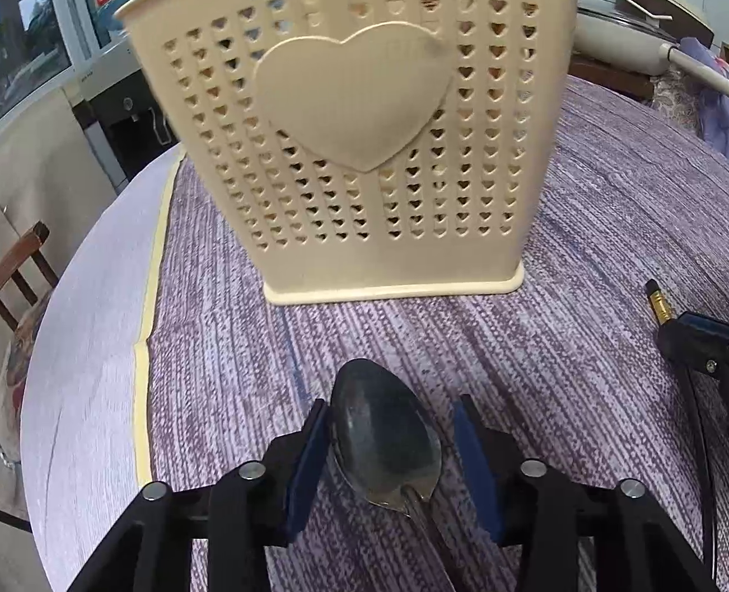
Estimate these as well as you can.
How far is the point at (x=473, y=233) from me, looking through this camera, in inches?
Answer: 5.1 inches.
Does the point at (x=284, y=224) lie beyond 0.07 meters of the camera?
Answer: Yes.
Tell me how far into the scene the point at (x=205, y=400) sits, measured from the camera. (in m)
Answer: 0.144 meters.
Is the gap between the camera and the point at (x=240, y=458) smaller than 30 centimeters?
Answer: Yes.
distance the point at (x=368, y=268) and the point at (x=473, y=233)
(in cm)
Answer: 4.8 centimeters.
